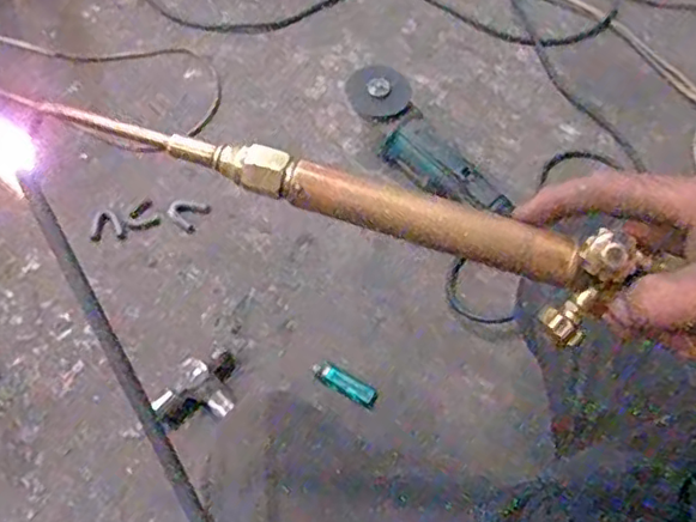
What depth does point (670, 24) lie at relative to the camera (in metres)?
1.136

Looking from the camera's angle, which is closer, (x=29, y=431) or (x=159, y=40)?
(x=29, y=431)

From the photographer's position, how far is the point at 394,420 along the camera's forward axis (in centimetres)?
82.9

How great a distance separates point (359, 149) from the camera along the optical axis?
1.009 meters

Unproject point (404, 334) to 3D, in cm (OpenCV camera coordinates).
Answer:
(7.3, 9.5, 89.1)

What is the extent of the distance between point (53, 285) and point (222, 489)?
1.357ft

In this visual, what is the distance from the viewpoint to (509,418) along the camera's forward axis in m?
0.831

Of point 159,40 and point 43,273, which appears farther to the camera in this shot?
point 159,40

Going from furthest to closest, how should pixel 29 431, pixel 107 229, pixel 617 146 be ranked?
pixel 617 146
pixel 107 229
pixel 29 431

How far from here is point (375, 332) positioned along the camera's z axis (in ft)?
2.917

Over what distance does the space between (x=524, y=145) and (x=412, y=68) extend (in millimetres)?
214

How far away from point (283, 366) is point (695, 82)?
782mm

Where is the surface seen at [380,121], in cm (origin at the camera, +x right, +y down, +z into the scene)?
(4.4, -19.0, 93.8)

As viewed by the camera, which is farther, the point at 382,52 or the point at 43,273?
the point at 382,52

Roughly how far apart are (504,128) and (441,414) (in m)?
0.442

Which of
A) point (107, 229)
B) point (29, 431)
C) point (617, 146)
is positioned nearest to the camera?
point (29, 431)

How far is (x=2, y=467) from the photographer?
31.53 inches

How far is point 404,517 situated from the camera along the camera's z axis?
0.551 meters

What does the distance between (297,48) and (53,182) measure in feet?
1.406

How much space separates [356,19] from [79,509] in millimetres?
815

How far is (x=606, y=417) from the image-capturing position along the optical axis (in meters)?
0.534

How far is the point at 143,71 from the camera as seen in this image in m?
1.041

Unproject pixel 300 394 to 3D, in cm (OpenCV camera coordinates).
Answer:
(-5.8, 16.3, 83.7)
